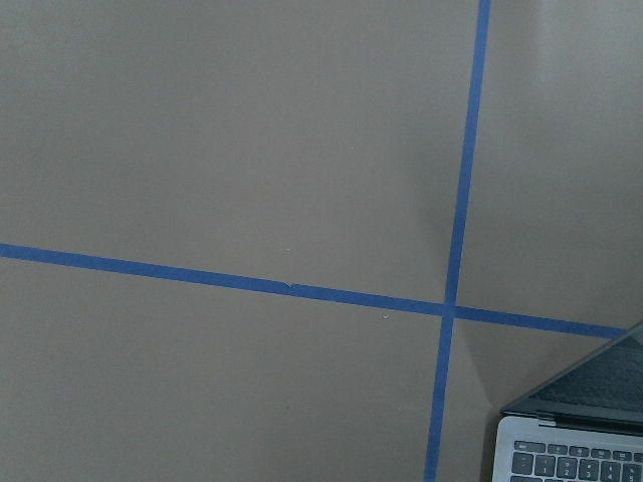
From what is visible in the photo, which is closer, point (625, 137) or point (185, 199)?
point (185, 199)

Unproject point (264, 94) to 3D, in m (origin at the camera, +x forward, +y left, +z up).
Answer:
(0.379, 0.046, 0.120)

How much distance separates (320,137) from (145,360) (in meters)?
0.225

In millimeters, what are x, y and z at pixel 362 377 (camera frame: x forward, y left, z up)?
(375, -33, -108)

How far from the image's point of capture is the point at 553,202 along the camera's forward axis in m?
0.397

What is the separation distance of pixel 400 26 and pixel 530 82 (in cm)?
12.2

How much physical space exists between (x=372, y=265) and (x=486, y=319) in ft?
0.347

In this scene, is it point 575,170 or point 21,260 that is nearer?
point 21,260

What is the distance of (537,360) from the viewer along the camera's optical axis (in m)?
0.389

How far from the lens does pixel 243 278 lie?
1.215 feet

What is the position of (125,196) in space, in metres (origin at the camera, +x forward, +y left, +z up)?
(0.365, 0.154, 0.036)

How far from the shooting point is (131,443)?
357 mm

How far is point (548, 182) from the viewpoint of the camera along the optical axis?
39.7cm

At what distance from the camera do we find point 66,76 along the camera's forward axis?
36.5 cm

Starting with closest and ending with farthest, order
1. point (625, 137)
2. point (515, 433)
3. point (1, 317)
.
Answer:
point (1, 317), point (515, 433), point (625, 137)

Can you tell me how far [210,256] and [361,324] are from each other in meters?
0.132

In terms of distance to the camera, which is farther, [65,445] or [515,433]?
[515,433]

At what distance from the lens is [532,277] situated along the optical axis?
0.392 m

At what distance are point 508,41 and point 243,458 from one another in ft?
1.341

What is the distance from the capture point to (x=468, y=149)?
15.44 inches

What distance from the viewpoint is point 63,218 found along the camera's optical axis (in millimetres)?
359

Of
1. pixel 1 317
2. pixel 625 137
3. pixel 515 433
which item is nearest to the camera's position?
pixel 1 317

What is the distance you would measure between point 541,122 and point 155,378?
0.381 m
